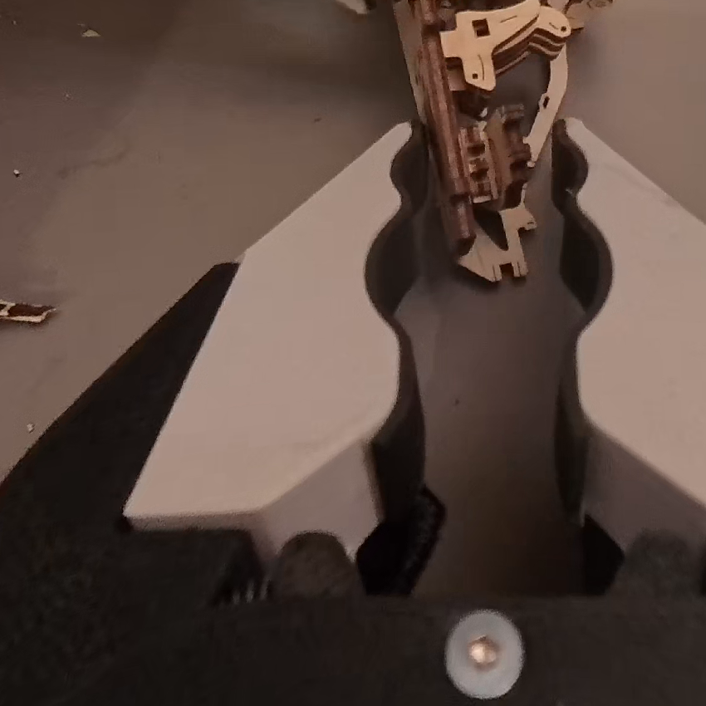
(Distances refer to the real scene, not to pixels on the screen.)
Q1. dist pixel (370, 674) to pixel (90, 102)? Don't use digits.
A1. one hundred seventy-nine millimetres

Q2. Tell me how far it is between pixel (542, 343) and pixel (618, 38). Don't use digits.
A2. eighty millimetres

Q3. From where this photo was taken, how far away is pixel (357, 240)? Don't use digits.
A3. ninety-eight millimetres

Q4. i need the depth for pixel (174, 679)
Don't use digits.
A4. fifty-nine millimetres

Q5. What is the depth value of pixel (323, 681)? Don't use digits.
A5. fifty-six millimetres

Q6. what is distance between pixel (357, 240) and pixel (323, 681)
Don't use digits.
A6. fifty-seven millimetres

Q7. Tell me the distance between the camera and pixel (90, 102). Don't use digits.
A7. one hundred ninety-one millimetres

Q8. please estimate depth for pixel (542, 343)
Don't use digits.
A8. one hundred forty-nine millimetres

